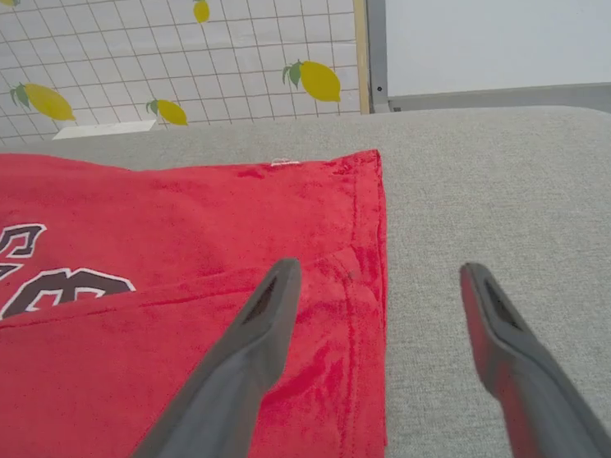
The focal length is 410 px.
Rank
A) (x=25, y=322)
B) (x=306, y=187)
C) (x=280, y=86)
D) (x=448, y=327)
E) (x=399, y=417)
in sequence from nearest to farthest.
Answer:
(x=399, y=417) < (x=448, y=327) < (x=25, y=322) < (x=306, y=187) < (x=280, y=86)

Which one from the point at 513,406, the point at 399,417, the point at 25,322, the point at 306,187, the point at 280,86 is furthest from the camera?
the point at 280,86

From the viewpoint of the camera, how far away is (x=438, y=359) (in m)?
0.194

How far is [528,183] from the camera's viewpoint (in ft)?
0.947

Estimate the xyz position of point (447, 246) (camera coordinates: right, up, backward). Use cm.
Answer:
(9.0, -1.1, -24.9)

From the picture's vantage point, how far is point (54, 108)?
3.134 feet

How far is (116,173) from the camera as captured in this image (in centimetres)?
33.9

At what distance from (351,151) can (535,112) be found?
0.665ft

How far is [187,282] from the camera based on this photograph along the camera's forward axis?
245mm

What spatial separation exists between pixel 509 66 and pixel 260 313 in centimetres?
108.6

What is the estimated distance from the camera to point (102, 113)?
95.5 centimetres

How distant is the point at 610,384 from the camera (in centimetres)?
17.3

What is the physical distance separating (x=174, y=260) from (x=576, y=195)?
0.282 metres

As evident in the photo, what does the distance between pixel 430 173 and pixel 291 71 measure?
24.65 inches

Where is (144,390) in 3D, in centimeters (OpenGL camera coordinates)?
(-7.5, -7.7, -20.3)

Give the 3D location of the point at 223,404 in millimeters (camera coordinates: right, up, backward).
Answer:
(-14, -30, -71)

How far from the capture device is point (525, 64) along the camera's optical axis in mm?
939

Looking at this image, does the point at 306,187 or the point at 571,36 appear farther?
the point at 571,36

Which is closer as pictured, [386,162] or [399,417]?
[399,417]

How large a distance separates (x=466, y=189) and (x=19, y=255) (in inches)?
12.29

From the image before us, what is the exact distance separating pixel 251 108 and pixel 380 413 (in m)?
0.833

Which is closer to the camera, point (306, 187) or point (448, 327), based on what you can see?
point (448, 327)

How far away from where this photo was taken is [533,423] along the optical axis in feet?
0.204
